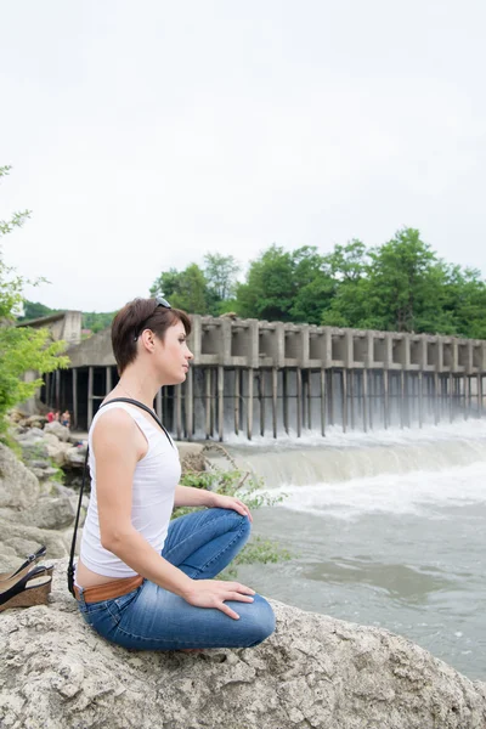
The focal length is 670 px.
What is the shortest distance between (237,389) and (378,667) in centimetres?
2299

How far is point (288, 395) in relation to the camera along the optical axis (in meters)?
28.5

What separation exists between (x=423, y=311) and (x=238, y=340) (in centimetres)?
2260

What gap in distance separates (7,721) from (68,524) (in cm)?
589

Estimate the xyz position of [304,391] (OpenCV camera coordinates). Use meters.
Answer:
(2.72, 1.21, 29.64)

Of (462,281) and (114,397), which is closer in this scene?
(114,397)

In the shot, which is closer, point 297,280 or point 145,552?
point 145,552

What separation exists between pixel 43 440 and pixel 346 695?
14.0 meters

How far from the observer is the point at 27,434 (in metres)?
16.8

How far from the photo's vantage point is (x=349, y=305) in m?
43.8

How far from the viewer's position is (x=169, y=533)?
2.58m

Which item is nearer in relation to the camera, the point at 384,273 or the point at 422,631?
the point at 422,631

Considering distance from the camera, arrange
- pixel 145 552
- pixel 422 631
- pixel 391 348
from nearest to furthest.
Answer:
pixel 145 552 → pixel 422 631 → pixel 391 348

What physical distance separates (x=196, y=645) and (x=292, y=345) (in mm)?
24003

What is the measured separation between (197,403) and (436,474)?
1086 centimetres

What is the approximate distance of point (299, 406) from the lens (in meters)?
25.8

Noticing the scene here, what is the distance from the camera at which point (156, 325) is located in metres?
2.37

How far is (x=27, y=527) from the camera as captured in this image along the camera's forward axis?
6.29 m

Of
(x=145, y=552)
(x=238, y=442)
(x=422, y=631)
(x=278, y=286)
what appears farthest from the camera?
(x=278, y=286)

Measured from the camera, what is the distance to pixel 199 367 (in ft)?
79.4

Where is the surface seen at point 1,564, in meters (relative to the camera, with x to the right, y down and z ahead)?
(-1.60, 1.32, 4.42)

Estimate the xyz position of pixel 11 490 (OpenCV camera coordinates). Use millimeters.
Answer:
(-2822, 1533, 8141)

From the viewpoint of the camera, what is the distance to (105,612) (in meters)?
2.22
